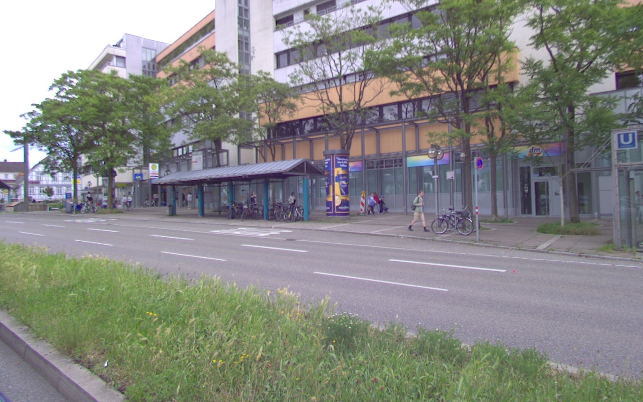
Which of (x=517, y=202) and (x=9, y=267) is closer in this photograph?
(x=9, y=267)

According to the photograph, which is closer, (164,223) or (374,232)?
(374,232)

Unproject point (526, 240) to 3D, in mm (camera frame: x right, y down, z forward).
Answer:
(7495, 1386, 15365)

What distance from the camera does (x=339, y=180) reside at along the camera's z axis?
25123 mm

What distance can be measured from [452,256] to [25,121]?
138 feet

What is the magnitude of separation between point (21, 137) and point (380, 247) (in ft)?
136

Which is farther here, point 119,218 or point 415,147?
point 119,218

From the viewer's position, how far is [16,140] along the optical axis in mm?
42153

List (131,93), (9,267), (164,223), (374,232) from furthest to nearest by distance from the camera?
(131,93), (164,223), (374,232), (9,267)

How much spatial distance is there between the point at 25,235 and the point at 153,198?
37096 millimetres

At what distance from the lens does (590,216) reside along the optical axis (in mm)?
24903

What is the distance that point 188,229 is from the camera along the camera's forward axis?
2410 cm

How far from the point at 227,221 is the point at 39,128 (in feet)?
85.1

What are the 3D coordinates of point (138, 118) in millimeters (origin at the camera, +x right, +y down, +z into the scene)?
(-15855, -6959, 37604)

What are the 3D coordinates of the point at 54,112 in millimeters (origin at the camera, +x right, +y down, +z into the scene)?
(-23593, -7655, 38566)

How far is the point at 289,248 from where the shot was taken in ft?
47.7

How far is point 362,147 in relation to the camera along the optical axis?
31.5 metres

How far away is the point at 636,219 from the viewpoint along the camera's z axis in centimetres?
1245

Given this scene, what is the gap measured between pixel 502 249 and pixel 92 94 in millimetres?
35214

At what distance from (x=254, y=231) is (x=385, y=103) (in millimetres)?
16355

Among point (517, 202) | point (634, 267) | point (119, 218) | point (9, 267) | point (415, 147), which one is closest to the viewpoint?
point (9, 267)

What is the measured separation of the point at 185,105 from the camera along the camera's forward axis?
31.6 m

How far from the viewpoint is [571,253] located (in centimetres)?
1213
